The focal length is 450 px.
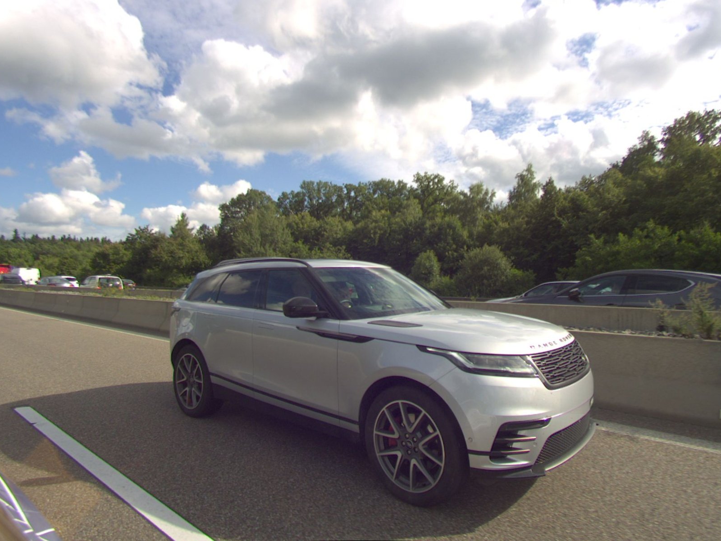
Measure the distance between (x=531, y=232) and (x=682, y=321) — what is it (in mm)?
43878

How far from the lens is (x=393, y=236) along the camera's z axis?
193 ft

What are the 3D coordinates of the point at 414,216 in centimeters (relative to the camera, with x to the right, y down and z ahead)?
(787, -762, 6525)

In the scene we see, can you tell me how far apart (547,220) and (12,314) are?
4277 centimetres

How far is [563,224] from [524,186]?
15.2 meters

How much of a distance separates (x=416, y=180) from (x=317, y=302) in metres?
75.0

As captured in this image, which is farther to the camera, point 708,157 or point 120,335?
point 708,157

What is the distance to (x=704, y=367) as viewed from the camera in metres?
4.51

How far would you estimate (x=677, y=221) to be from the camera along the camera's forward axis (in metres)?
35.3

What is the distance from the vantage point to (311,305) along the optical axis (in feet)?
16.6

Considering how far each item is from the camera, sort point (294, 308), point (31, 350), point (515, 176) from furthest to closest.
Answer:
point (515, 176) → point (31, 350) → point (294, 308)

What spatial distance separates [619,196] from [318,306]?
41835 millimetres

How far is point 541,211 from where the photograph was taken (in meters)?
45.8

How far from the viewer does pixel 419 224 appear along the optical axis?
57048 millimetres

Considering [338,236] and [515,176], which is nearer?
[515,176]

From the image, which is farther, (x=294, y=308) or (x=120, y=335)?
(x=120, y=335)

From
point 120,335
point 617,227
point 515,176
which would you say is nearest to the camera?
point 120,335

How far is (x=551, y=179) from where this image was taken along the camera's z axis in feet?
150

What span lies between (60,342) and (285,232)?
52231 millimetres

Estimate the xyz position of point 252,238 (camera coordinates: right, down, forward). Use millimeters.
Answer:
(-14536, -4156, 60931)

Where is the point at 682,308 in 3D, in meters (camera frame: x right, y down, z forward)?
(4.56, 0.52, 6.33)

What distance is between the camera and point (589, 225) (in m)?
40.9

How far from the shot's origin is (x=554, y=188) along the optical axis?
45.4m
